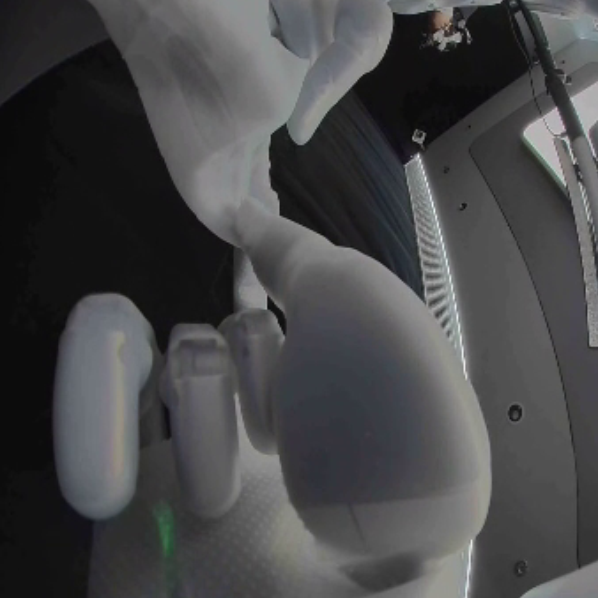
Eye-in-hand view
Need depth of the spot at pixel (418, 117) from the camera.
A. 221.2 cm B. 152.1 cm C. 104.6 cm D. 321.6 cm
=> A.
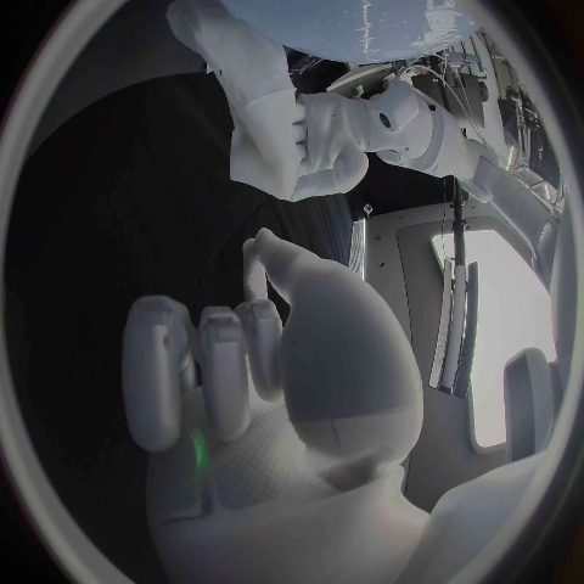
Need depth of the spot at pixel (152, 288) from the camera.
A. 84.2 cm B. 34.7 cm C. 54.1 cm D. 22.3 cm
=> B.
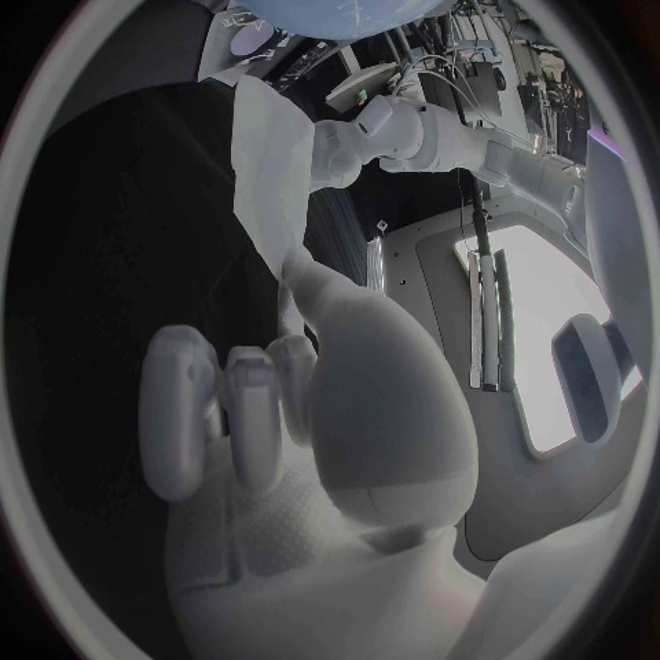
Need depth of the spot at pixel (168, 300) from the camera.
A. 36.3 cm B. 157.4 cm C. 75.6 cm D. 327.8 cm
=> A.
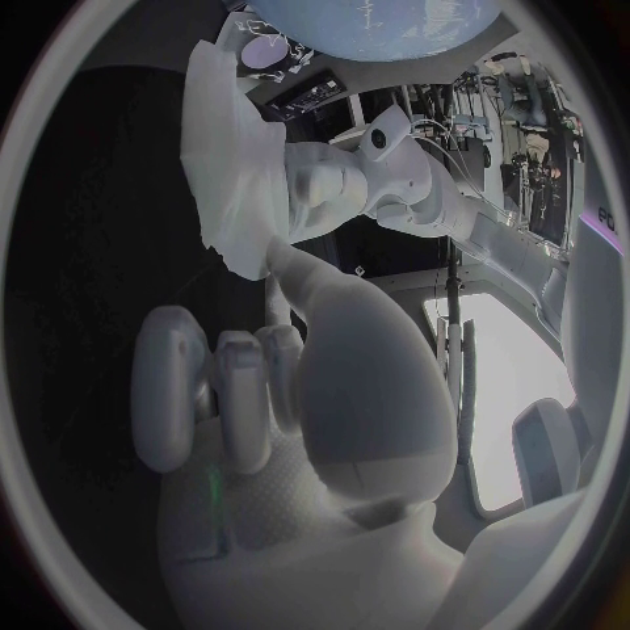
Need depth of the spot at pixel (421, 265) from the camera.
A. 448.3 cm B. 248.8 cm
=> B.
